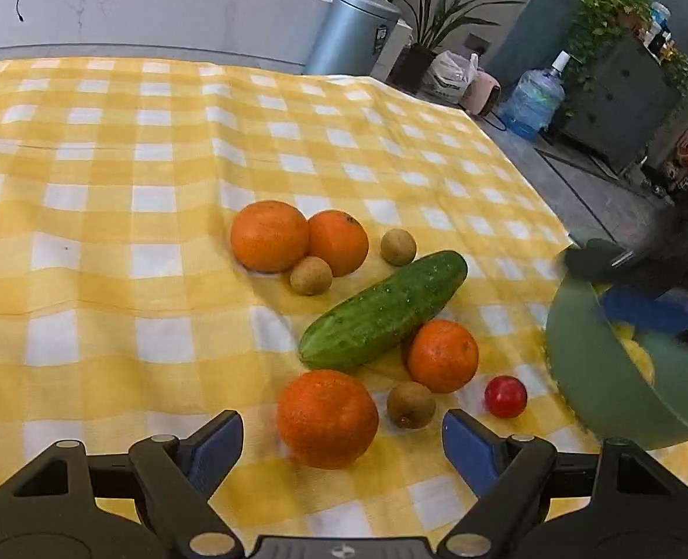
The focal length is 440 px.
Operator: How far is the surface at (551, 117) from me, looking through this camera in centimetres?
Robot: The surface at (551, 117) sits about 218.6 cm away.
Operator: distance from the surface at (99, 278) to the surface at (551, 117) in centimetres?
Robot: Around 255.2 cm, point to point.
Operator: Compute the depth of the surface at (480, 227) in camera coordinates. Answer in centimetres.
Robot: Looks like 41.7 cm.
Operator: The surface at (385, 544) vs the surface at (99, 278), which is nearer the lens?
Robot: The surface at (385, 544) is in front.
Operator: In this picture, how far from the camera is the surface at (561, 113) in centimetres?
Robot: The depth is 235.3 cm.
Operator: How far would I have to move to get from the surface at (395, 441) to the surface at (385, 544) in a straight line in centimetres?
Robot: approx 16.9 cm
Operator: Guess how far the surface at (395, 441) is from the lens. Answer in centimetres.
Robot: Depth: 21.9 cm.
